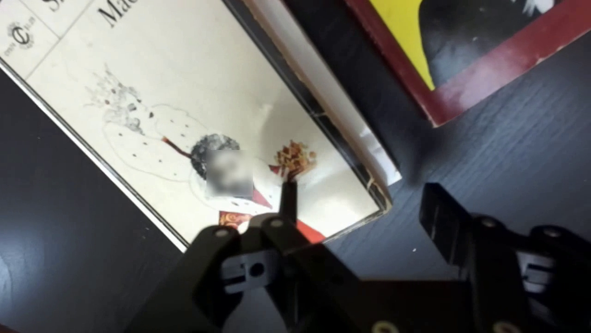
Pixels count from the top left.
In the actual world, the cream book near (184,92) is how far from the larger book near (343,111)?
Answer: around 0.08 m
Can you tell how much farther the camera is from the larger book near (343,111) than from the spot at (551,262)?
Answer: around 0.06 m
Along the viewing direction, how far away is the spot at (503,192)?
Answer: around 0.18 m
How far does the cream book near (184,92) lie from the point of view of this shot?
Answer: around 0.17 m
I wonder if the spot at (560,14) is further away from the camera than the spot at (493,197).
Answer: no
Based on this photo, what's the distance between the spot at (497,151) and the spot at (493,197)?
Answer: around 0.03 m
